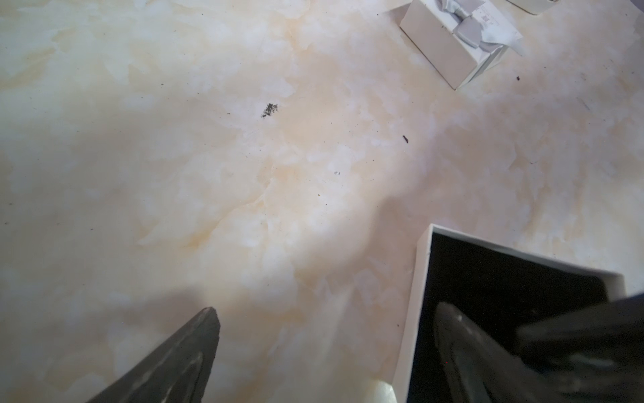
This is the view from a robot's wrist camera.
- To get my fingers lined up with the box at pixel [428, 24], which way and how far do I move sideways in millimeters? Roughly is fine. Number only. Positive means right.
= 86
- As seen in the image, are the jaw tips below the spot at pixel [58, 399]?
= no
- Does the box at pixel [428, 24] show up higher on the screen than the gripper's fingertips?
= yes
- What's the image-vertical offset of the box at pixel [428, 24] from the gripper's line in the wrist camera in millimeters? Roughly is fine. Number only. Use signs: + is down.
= -120
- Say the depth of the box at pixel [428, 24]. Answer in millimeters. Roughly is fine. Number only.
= 187
